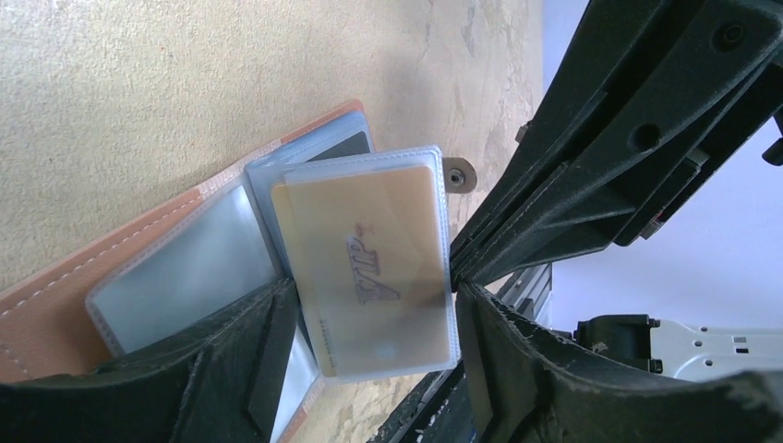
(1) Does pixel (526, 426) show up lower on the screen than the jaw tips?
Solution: Yes.
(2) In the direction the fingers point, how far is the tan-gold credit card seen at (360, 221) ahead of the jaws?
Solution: The tan-gold credit card seen at (360, 221): 0.4 in.
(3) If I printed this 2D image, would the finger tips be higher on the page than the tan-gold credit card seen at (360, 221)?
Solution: No.
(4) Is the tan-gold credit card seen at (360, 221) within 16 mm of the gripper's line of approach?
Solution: No.
